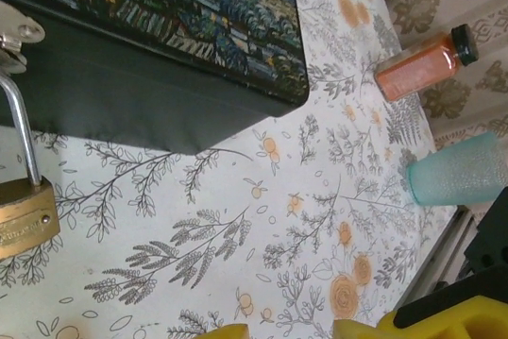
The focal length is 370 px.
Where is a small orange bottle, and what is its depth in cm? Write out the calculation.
Position in the image: (435, 59)
Endpoints: (418, 44), (436, 83)
Apparent size = √((436 − 418)² + (83 − 44)²) = 43 px
Physical size ≈ 4.8 cm
Distance from the camera = focal length × physical size ÷ apparent size = 370 × 4.8 ÷ 43 = 41.3 cm
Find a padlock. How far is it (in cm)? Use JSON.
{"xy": [18, 209], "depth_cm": 13.2}
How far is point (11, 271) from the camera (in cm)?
14.6
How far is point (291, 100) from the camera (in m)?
0.17
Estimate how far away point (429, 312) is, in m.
0.11
